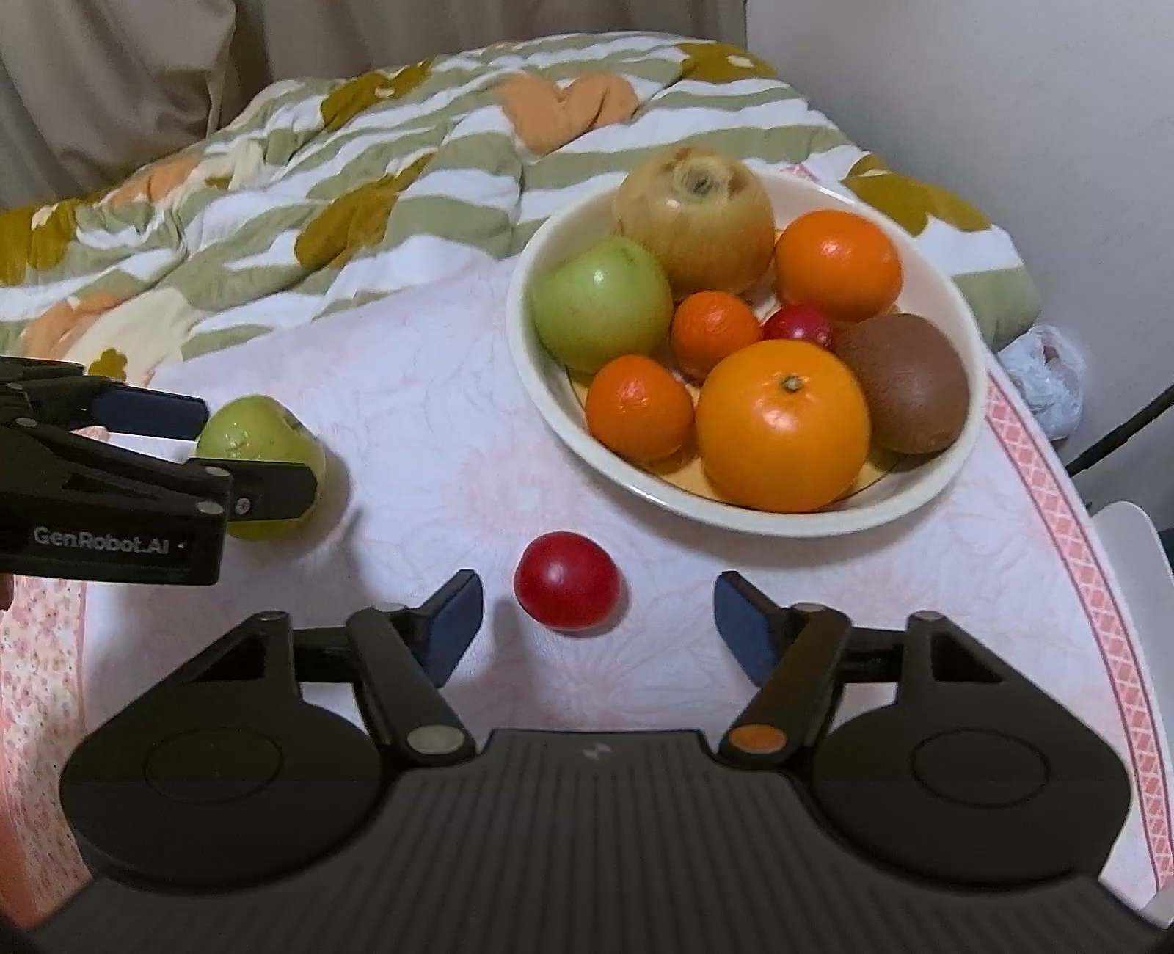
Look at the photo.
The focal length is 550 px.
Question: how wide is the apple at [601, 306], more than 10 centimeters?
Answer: Nope

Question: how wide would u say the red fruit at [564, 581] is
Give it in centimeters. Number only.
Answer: 3.3

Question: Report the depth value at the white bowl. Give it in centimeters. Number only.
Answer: 21.4

